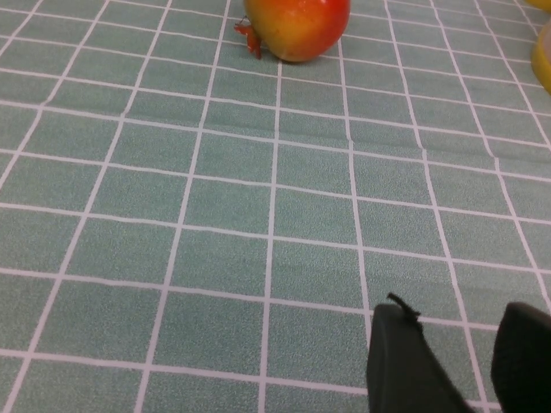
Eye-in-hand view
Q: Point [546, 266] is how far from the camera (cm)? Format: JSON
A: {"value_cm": 29.6}
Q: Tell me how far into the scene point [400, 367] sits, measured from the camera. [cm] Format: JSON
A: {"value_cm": 9.0}
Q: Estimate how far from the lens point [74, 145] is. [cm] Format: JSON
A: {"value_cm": 30.1}
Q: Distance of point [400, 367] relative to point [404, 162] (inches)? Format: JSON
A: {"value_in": 10.4}
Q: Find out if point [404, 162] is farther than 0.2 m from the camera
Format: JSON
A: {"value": true}
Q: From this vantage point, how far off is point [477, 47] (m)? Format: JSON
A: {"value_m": 0.472}
